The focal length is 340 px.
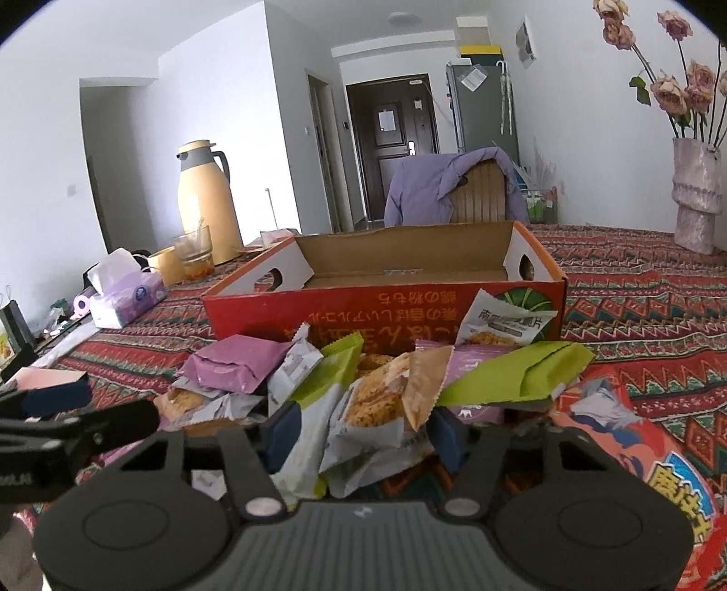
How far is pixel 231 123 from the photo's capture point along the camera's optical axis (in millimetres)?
2446

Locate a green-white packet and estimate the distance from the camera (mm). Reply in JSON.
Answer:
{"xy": [314, 400], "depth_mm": 207}

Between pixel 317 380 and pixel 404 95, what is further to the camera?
pixel 404 95

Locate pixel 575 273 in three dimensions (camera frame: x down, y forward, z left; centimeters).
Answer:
(-7.5, 39.7, -28.9)

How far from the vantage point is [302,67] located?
268.6 centimetres

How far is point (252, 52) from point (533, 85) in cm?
230.1

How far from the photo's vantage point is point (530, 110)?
186.7cm

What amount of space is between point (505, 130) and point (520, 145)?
220mm

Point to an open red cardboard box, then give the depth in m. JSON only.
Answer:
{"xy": [373, 309], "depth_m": 0.264}

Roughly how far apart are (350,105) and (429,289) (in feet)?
16.212

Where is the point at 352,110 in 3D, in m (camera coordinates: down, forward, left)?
(-3.095, 4.088, 0.178)

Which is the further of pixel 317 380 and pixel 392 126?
pixel 392 126

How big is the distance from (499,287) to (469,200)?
42.03 inches

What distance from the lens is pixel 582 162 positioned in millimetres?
1230

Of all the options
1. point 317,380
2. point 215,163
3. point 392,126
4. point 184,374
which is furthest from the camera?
point 392,126

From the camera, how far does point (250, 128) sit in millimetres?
2455

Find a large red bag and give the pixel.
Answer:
(645, 455)

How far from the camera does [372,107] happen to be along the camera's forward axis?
4.014 m

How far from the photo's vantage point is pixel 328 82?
11.115 feet

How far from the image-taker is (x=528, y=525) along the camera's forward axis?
4.7 centimetres
